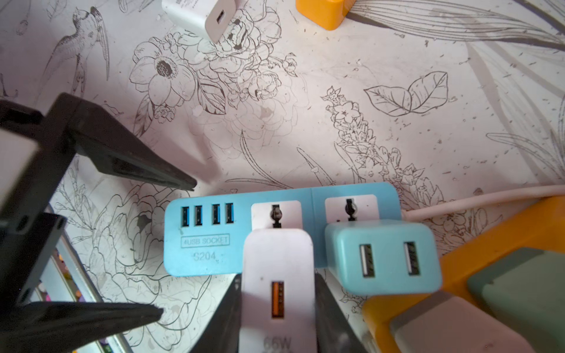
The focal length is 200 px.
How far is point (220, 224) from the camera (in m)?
0.121
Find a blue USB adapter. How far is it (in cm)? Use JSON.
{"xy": [209, 223], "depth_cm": 12.2}
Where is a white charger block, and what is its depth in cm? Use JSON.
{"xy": [204, 17], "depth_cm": 18.9}
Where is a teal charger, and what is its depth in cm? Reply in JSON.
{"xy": [383, 260], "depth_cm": 8.1}
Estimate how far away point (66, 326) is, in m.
0.090
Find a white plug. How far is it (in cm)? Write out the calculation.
Pixel: (277, 329)
Edges: (241, 290), (314, 290)
Span in the image = 314 − 241 = 73 px
True span ≈ 2.8 cm
Distance from the camera = focal length × true span / span in the image = 200 × 2.8 / 73 = 7.7 cm
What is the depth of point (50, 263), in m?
0.203
